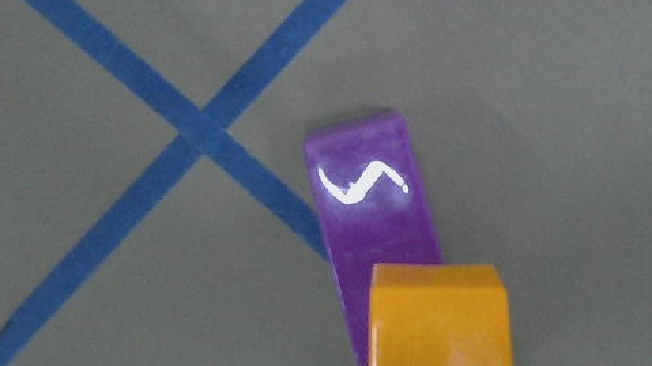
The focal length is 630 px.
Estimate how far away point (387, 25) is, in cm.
19.8
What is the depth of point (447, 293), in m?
0.142
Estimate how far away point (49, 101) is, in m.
0.195
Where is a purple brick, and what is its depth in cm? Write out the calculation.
Pixel: (369, 199)
Edges: (328, 254), (433, 227)
Size in pixels = √((433 - 328)² + (254 - 227)²) = 108 px
Actual size ≈ 3.1 cm
Depth = focal length × actual size / size in pixels = 630 × 3.1 / 108 = 18.1 cm
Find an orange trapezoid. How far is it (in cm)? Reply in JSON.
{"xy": [440, 355], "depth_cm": 13.8}
